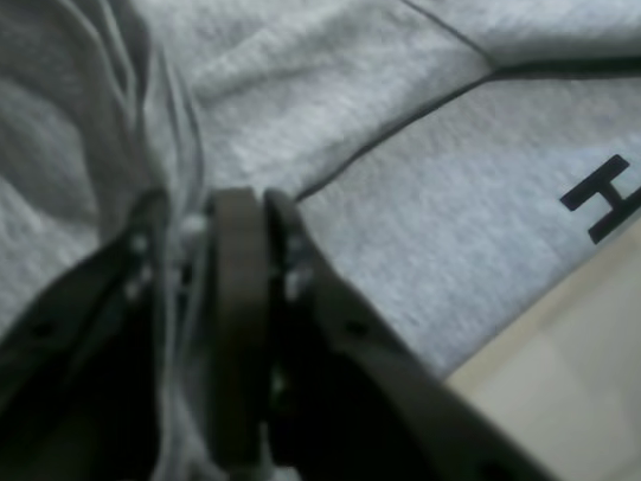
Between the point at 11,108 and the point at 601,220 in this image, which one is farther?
the point at 601,220

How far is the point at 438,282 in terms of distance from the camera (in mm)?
216

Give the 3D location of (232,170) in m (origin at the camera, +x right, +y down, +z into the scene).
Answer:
(-0.027, -0.021, 0.193)

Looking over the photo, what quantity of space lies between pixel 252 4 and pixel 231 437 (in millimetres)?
153

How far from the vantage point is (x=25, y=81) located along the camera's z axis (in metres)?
0.144

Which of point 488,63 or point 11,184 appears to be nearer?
point 11,184

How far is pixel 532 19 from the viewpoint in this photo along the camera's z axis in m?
0.238

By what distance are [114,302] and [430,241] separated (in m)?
0.147

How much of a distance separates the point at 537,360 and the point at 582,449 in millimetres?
34

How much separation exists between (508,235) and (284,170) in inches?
3.18

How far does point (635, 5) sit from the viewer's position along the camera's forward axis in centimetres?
25.0

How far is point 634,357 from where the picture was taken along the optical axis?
0.252m

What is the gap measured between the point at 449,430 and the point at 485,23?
0.193 metres

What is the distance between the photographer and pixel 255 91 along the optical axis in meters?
0.201

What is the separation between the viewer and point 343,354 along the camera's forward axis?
80 millimetres

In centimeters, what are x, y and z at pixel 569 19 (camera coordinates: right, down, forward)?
(8.4, -7.7, 24.1)

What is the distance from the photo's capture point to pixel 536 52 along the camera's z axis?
0.242m

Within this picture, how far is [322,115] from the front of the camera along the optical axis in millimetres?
208

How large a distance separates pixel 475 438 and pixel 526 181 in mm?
181

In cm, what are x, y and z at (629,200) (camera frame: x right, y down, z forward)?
(10.8, -1.4, 25.4)
